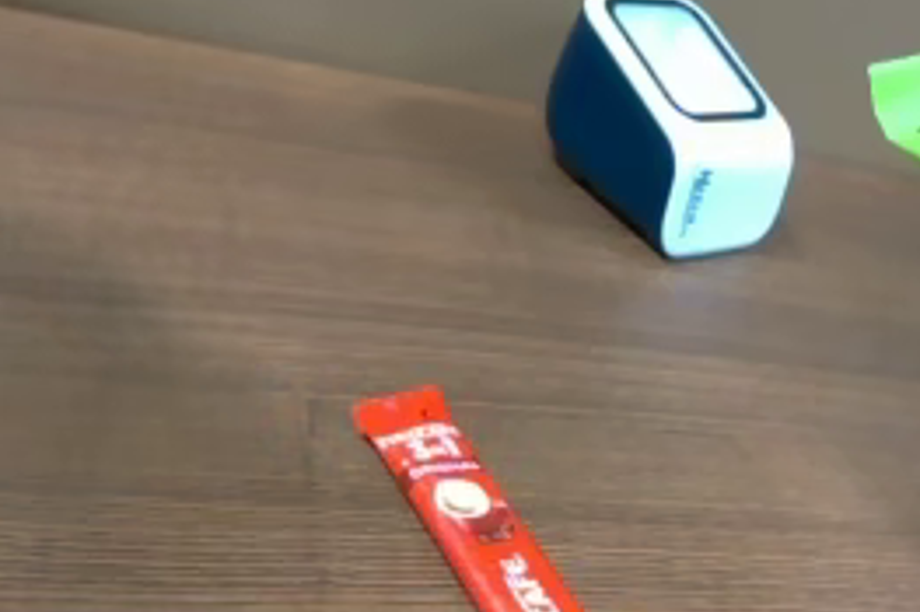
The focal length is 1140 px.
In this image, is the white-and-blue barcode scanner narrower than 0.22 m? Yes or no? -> yes
